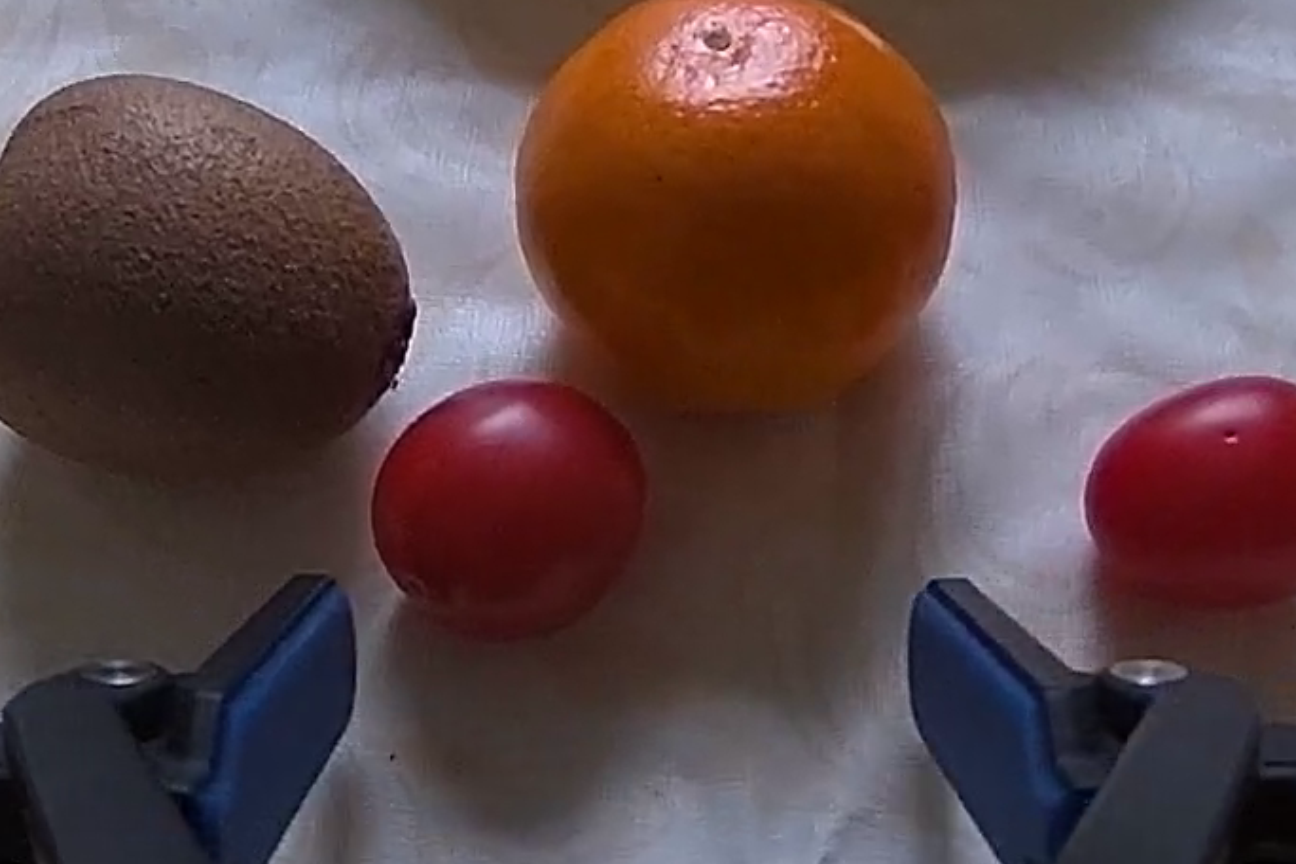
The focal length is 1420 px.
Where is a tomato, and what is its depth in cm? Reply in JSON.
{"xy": [510, 504], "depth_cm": 15.5}
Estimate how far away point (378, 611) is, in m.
0.17
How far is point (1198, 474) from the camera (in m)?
0.16
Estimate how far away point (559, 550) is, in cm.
15.6
